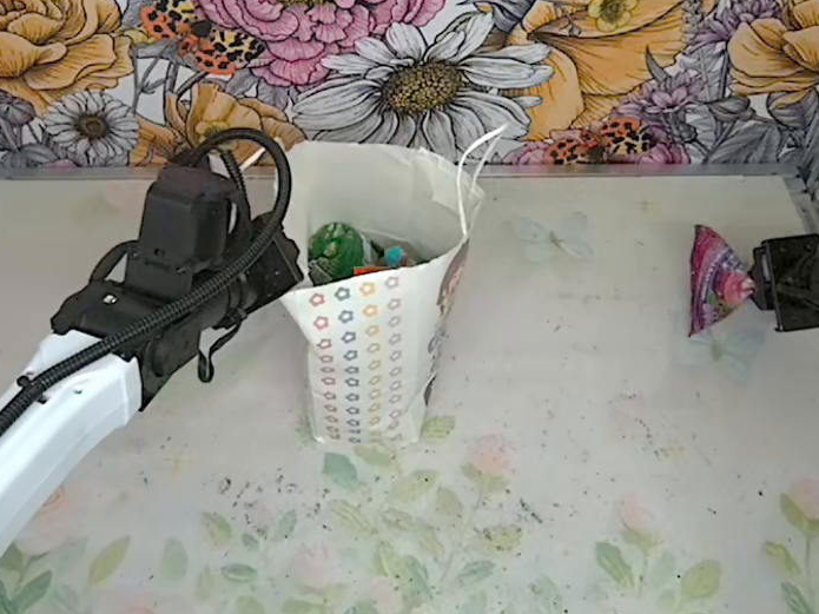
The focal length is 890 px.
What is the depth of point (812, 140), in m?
1.248
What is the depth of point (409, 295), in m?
0.813
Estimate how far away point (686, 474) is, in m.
0.953
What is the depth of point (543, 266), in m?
1.139
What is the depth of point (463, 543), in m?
0.907
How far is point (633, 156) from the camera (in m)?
1.277
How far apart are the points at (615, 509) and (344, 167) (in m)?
0.452
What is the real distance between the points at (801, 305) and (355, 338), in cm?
48.7
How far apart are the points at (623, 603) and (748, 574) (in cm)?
13.1
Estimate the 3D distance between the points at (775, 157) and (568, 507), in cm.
65.0
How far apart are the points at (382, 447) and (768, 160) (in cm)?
72.5
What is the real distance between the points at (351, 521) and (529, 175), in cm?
58.5
